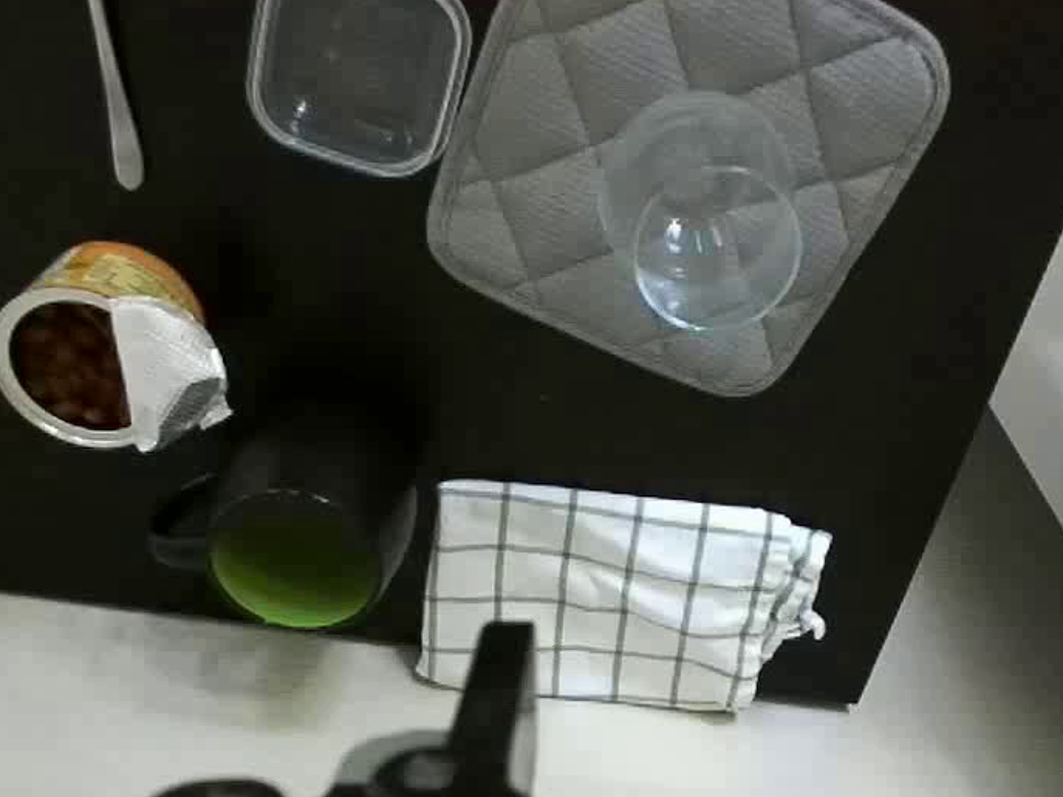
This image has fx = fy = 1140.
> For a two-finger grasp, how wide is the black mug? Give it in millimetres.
approx. 97mm
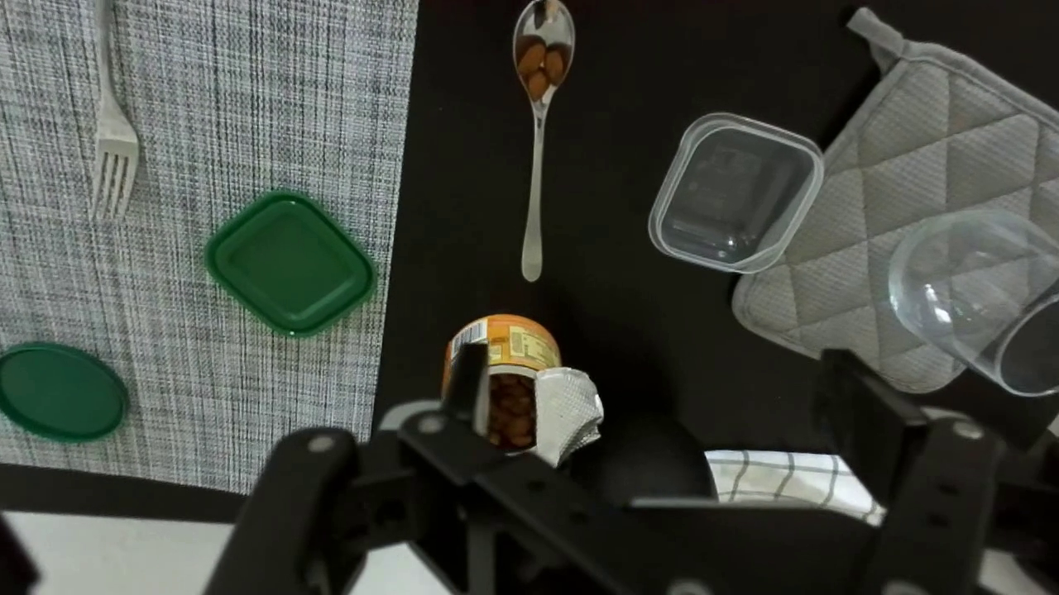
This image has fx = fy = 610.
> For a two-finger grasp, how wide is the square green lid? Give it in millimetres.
approx. 90mm
